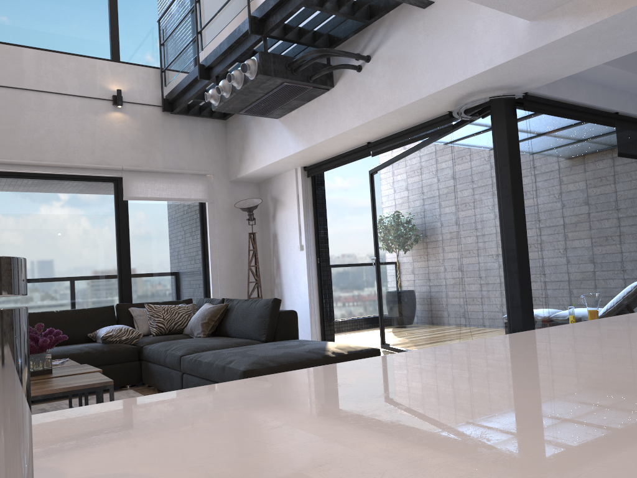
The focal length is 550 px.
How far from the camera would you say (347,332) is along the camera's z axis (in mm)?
8607

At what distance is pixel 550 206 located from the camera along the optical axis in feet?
13.8

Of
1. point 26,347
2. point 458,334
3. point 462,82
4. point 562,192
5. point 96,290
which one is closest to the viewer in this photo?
point 26,347

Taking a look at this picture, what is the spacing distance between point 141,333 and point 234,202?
89.2 inches

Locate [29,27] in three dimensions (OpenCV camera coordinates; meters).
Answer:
(-2.94, -2.23, 5.61)

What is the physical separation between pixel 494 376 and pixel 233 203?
6.22m

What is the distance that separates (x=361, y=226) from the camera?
146 feet

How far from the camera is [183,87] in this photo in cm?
580

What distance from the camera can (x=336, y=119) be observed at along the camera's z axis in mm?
4781

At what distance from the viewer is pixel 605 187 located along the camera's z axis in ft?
15.3

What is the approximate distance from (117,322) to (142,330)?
13.1 inches

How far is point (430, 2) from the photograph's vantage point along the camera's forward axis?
379cm

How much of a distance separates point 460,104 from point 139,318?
3468 millimetres

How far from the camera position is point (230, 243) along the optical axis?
6.57 m

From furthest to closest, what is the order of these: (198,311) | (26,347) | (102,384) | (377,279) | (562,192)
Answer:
(377,279) > (198,311) > (562,192) > (102,384) > (26,347)

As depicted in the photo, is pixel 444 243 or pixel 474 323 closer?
pixel 474 323

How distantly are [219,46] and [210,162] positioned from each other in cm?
175

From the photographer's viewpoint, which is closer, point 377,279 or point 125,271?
point 125,271

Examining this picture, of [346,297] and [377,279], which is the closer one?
[377,279]

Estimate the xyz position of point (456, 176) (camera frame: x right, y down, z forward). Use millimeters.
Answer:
(1160, -595, 4625)

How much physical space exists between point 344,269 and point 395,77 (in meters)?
4.98

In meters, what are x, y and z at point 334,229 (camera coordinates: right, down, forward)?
(1.34, -1.47, 44.67)

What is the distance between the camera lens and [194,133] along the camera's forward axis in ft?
21.1
